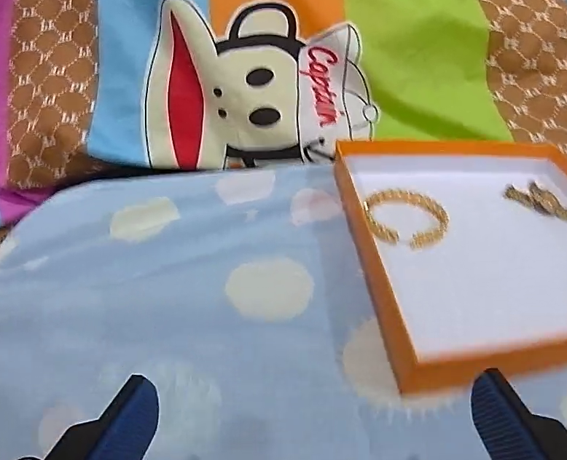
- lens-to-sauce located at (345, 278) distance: not in frame
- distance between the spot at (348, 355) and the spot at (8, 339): 7.7 in
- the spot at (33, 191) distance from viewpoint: 16.4 in
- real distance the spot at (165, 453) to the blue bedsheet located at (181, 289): 3.9 in
